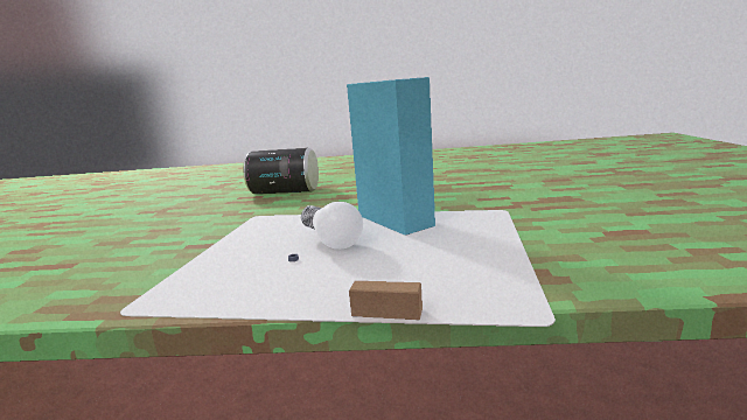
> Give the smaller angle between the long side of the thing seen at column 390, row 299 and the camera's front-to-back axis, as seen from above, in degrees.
76
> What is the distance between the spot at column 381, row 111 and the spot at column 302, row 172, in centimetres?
25.0
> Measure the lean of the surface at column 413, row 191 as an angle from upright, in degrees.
0
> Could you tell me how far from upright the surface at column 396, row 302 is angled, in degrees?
0
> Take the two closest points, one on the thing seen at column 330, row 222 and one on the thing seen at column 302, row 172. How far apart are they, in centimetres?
19.3
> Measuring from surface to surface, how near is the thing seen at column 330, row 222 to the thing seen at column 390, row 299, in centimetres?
10.4
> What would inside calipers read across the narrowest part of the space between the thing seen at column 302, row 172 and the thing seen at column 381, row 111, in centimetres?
15.7
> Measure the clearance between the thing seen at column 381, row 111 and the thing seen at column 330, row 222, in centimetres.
4.5
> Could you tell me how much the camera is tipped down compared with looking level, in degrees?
17
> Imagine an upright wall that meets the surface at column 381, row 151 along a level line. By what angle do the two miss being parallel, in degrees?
0
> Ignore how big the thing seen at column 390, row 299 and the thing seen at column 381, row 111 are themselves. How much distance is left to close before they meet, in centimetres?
15.5
